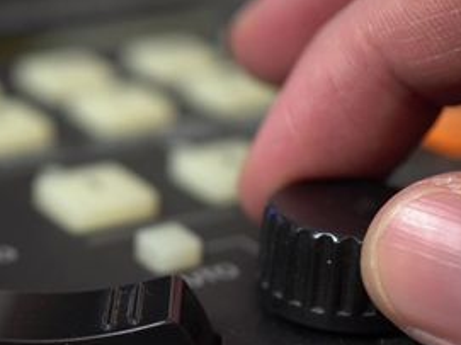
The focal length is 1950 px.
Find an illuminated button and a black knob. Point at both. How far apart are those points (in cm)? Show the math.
Illuminated button: pixel (94, 197), depth ~ 24.0 cm
Black knob: pixel (320, 255), depth ~ 21.0 cm
Gap in the image plane ~ 2.6 cm
Depth gap = 24.0 - 21.0 = 3.0 cm
Distance = sqrt(gap in the image plane**2 + depth gap**2) = sqrt(2.6**2 + 3.0**2) = 4.0 cm
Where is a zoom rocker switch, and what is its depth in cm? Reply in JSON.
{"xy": [24, 333], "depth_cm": 20.1}
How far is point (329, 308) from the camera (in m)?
0.211
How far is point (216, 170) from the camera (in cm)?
25.2
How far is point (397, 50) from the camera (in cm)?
23.0
